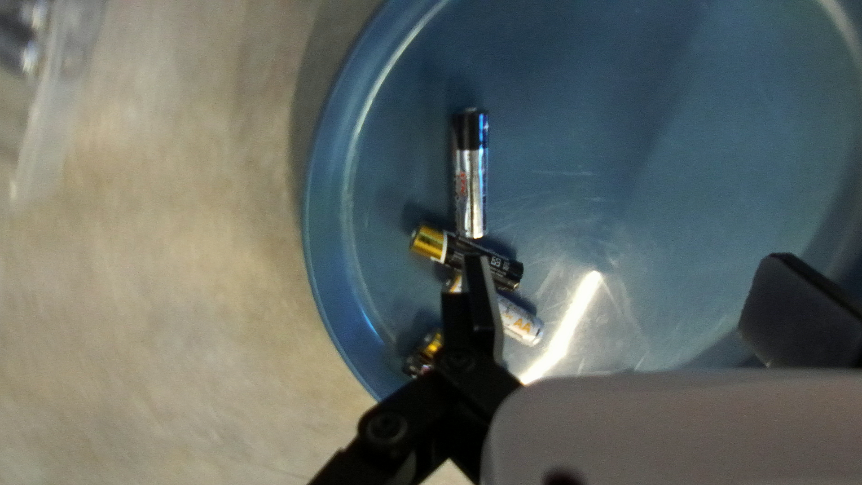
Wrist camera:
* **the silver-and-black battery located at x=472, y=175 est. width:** 13 mm
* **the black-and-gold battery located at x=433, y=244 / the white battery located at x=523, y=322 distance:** 57 mm
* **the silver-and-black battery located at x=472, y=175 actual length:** 51 mm
